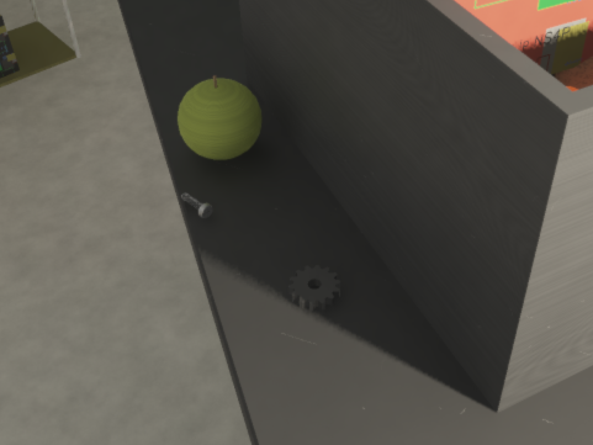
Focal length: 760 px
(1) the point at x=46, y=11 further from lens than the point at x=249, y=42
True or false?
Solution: True.
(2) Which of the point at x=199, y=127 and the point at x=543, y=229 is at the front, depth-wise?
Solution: The point at x=543, y=229 is closer to the camera.
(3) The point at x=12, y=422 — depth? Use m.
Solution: Its depth is about 1.363 m.
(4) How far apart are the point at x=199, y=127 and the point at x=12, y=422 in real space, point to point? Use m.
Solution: approx 0.962 m
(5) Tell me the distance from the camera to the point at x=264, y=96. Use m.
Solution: Its depth is about 0.686 m.
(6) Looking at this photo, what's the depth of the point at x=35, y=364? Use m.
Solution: That's 1.447 m.
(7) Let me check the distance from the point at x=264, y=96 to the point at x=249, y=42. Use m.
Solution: I get 0.050 m.
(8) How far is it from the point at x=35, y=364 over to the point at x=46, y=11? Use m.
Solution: About 1.349 m.
